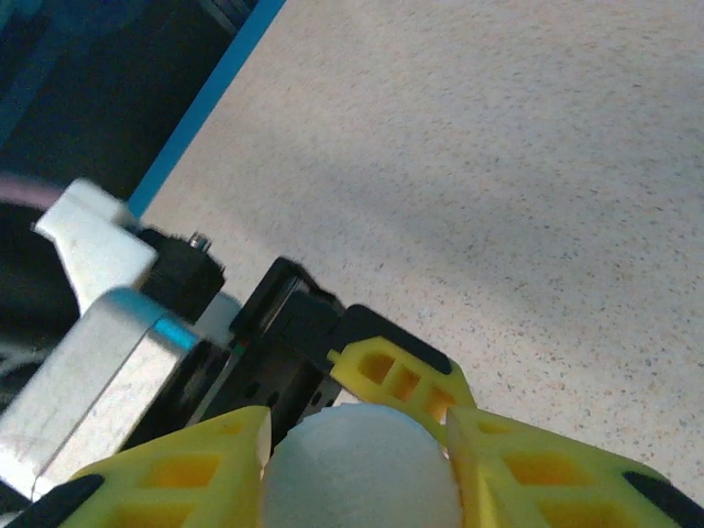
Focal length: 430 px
the spot at pixel 146,480 observed depth (meters) = 0.064
farther of the cap located at 361,473 and the spot at pixel 600,166 = spot at pixel 600,166
the spot at pixel 659,223 → the cap located at 361,473 length (meters) = 0.327
the spot at pixel 369,395 depth estimate (meters) = 0.125
distance from the spot at pixel 464,135 to the spot at pixel 55,386 (meters) = 0.395
distance from camera to the spot at pixel 55,386 (meters) = 0.091
more distant of the spot at pixel 464,135 / the spot at pixel 516,322 = spot at pixel 464,135
estimated depth of the spot at pixel 659,223 (meters) = 0.310
